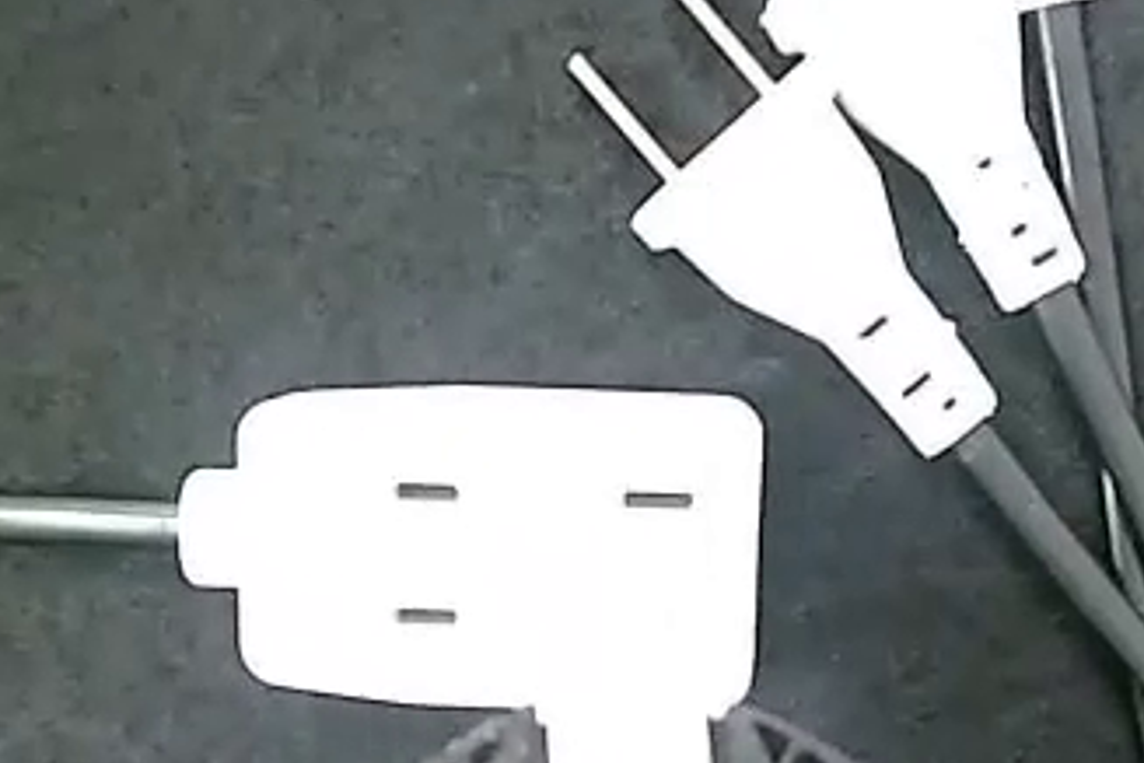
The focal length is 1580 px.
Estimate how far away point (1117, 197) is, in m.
0.17
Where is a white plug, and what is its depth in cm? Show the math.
Position in the image: (781, 215)
Edges: (705, 272), (877, 172)
Span in the image = sqrt((877 - 705)**2 + (272 - 172)**2) = 199 px
Physical span ~ 2.0 cm
Depth = focal length * physical span / span in the image = 1580 * 2.0 / 199 = 15.9 cm
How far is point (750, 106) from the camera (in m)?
0.16
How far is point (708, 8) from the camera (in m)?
0.16
